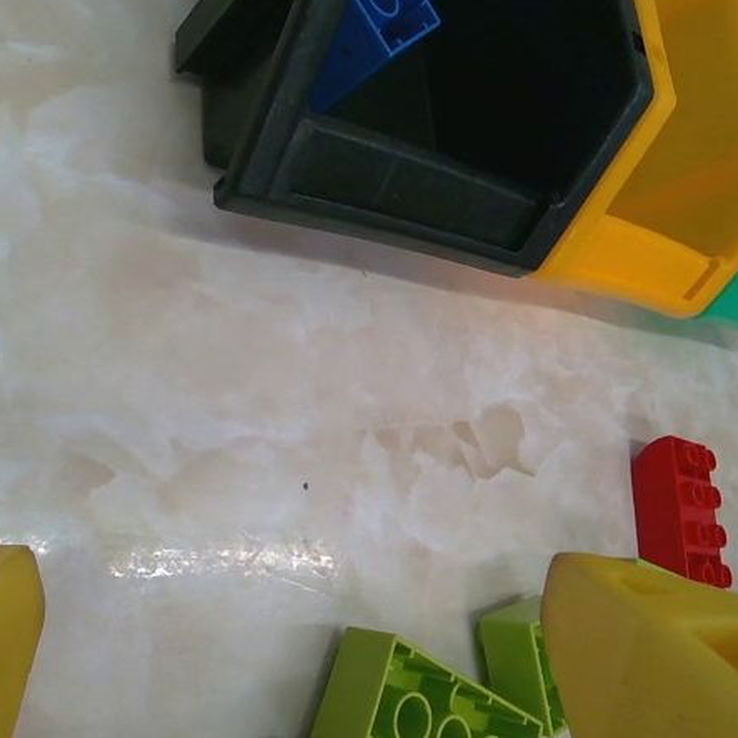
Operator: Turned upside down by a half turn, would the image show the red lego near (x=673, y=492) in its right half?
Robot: no
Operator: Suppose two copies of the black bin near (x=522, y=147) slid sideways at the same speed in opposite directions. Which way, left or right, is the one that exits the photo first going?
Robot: right
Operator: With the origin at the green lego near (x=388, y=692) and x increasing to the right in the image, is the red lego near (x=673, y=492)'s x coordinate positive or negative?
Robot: positive
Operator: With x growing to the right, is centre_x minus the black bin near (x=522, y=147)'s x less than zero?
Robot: yes
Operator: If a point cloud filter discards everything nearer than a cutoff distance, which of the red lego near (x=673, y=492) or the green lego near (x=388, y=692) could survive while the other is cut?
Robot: the red lego
